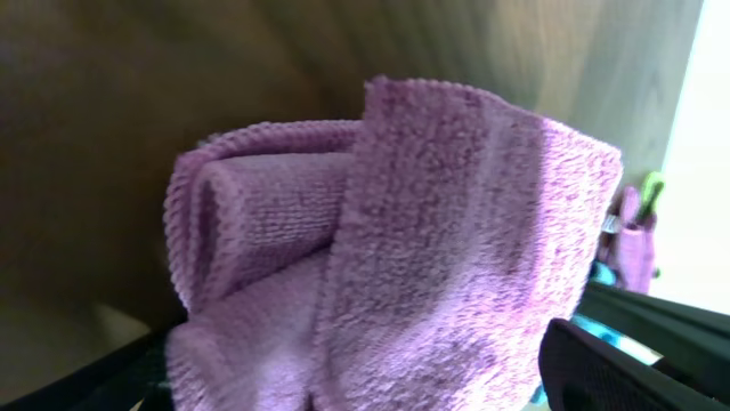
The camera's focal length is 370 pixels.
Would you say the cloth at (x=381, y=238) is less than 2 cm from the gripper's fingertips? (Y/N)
N
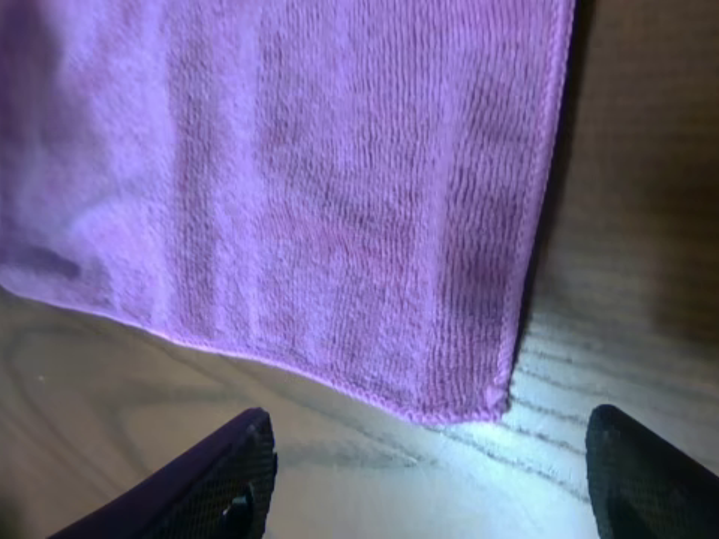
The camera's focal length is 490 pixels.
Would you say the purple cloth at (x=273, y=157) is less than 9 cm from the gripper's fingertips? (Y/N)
N
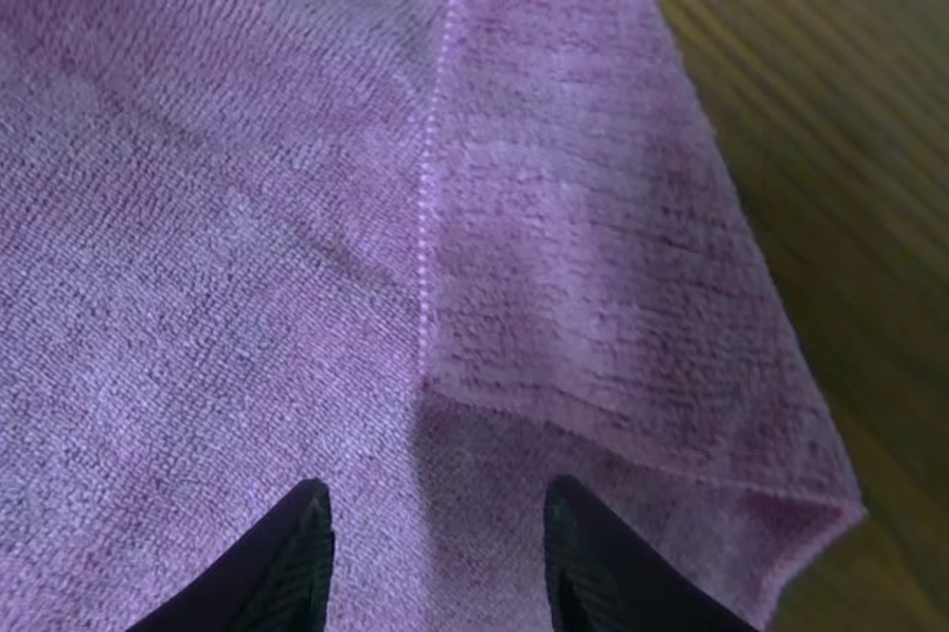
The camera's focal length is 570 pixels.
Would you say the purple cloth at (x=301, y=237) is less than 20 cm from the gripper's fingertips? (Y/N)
Y
